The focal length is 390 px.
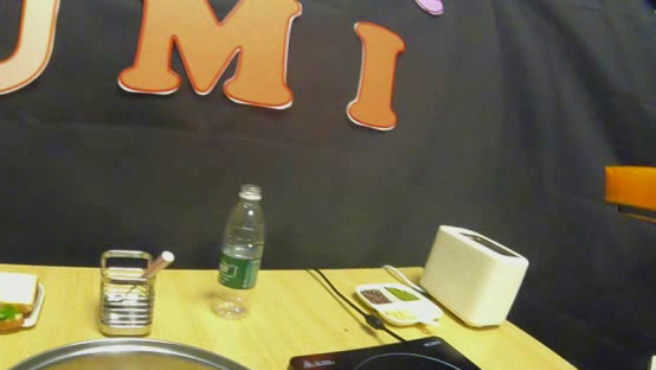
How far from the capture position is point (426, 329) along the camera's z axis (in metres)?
0.62

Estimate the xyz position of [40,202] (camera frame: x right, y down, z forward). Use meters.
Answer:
(-0.569, 0.024, 0.602)

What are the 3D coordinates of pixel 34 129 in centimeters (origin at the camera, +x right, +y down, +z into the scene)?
(-54.3, -14.7, 56.5)

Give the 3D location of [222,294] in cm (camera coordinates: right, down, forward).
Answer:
(-16.0, 19.5, 55.2)

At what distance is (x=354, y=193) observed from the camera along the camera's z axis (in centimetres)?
95.1

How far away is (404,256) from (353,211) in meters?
0.25

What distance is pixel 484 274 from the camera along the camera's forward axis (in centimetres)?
66.0

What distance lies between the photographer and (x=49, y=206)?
614mm

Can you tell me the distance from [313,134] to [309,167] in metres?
0.09

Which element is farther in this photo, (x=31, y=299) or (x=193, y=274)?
(x=193, y=274)

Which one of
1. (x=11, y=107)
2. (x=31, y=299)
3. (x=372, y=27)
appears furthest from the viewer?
(x=372, y=27)

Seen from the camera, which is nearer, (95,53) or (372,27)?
(95,53)

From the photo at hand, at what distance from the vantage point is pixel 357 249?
39.59 inches

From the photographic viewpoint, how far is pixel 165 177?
731mm

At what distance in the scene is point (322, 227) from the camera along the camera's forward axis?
0.93 meters

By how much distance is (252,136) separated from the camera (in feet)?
2.62

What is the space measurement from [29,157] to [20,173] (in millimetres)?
44

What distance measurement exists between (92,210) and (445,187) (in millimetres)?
936

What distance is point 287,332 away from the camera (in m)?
0.54

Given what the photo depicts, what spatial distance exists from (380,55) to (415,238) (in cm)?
55.9

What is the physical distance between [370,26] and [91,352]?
904mm

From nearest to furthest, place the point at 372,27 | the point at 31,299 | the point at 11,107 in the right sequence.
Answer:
the point at 31,299 → the point at 11,107 → the point at 372,27

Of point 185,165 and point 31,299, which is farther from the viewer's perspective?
point 185,165
